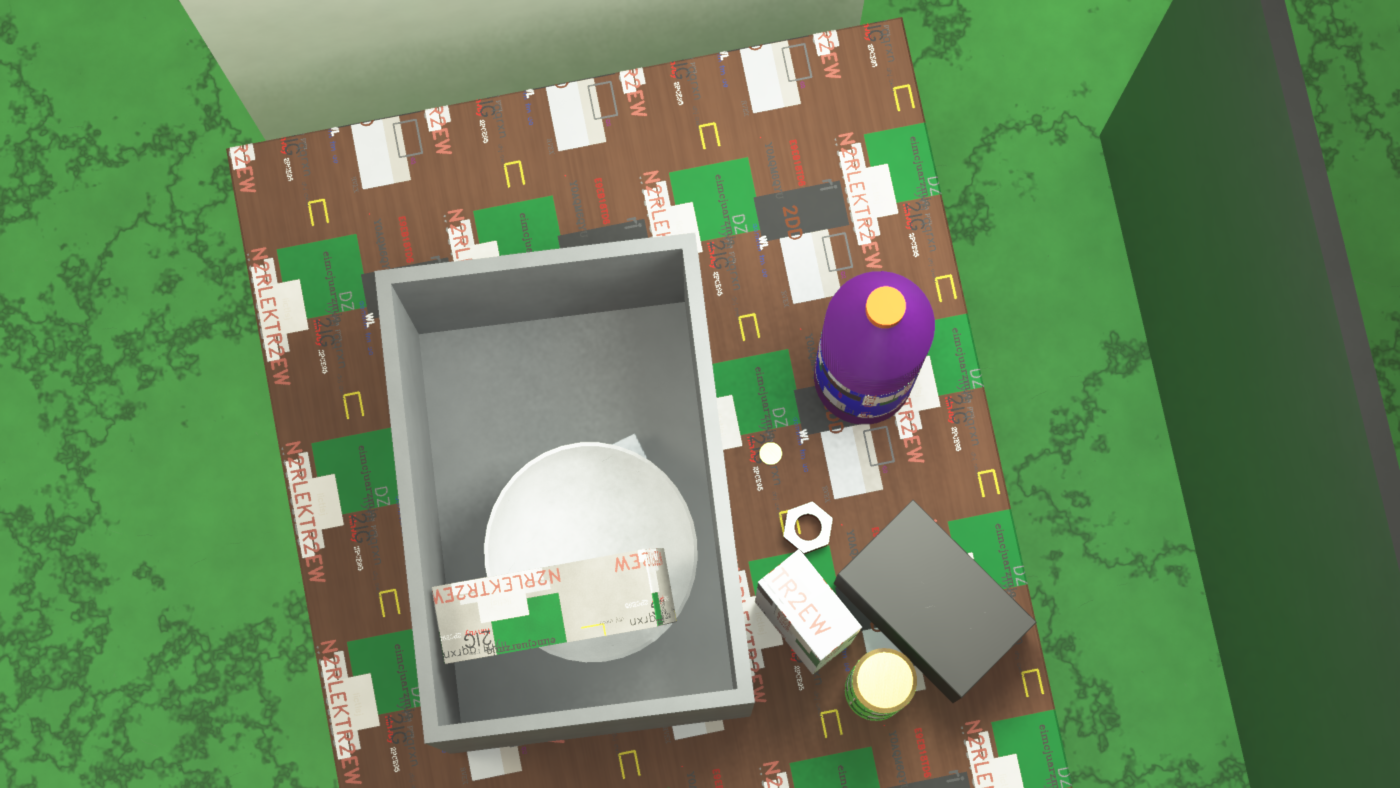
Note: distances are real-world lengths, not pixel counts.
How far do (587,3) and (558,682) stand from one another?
68.7 cm

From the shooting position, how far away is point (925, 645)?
7.548 ft

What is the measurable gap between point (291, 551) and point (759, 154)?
879 mm

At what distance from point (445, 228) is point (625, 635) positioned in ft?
1.315

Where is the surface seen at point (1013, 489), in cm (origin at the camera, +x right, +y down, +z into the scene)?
(34.9, 10.6, 307.1)

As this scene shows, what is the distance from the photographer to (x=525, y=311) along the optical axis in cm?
238.8

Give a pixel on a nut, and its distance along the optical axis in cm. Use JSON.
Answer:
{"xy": [815, 514], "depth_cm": 238.4}

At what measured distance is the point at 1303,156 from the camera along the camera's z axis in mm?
2299

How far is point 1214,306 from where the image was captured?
8.936 feet

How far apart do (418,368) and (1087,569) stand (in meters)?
0.977

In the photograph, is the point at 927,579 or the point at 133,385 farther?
the point at 133,385

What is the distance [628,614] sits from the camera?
2188mm

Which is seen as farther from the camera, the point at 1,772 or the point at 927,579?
the point at 1,772

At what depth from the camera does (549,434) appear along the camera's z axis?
2414 mm

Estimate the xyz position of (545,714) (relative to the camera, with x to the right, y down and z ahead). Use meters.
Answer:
(-0.121, 0.251, 2.157)

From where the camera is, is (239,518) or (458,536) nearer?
(458,536)

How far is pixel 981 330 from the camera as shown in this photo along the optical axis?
10.172ft

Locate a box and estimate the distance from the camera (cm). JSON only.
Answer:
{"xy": [806, 611], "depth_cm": 221.4}

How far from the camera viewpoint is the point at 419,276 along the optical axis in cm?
221.6
